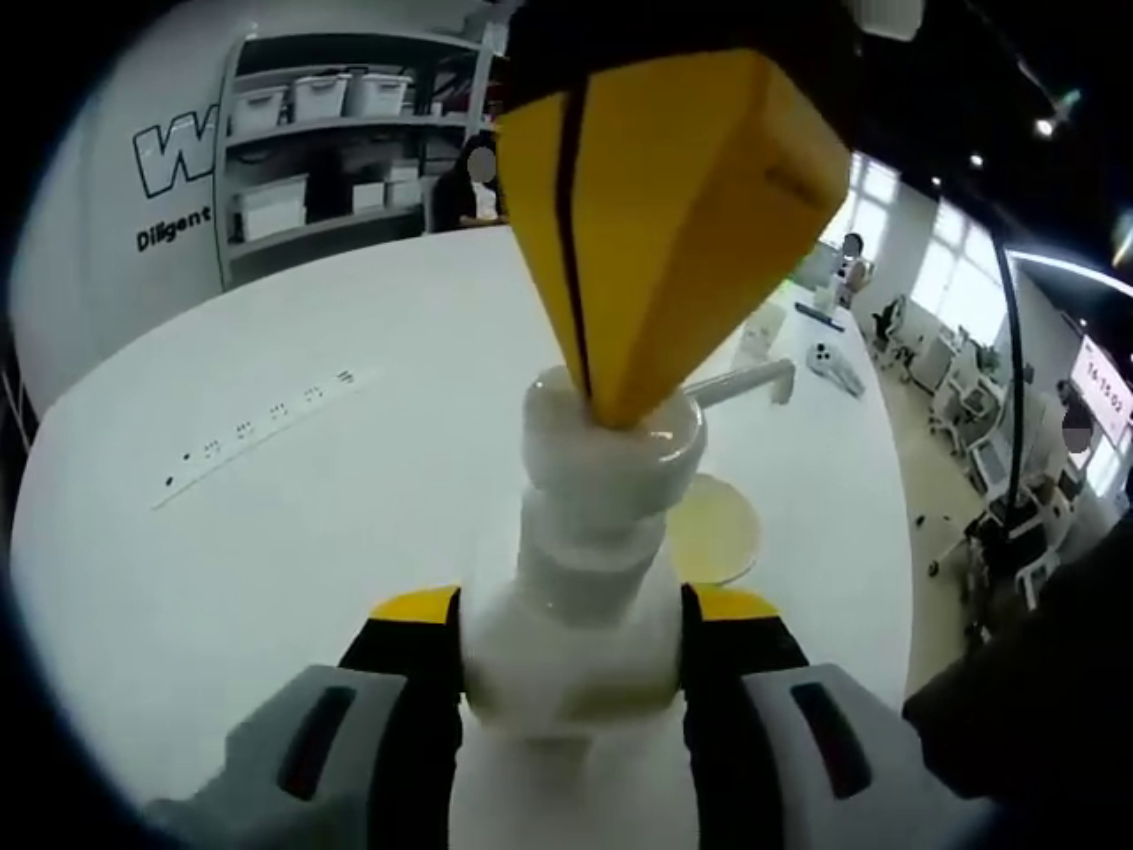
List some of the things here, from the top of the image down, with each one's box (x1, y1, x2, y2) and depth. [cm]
- white storage bin: [386, 161, 420, 182], 185.0 cm
- white storage bin: [386, 179, 421, 207], 197.4 cm
- white storage bin: [352, 182, 386, 212], 181.3 cm
- white game controller: [807, 342, 864, 397], 55.5 cm
- pale yellow round disc: [667, 473, 761, 584], 17.1 cm

